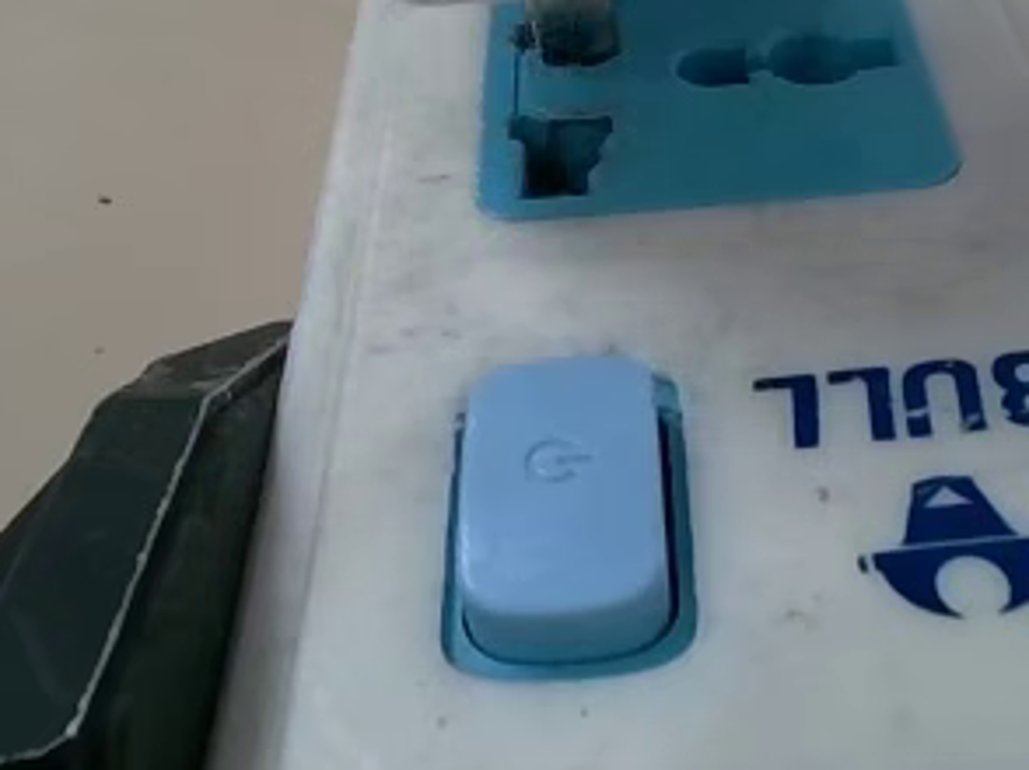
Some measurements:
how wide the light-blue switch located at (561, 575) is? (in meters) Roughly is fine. 0.01
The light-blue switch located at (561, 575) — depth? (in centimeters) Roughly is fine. 7
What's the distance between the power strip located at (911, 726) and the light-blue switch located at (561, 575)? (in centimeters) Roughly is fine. 2
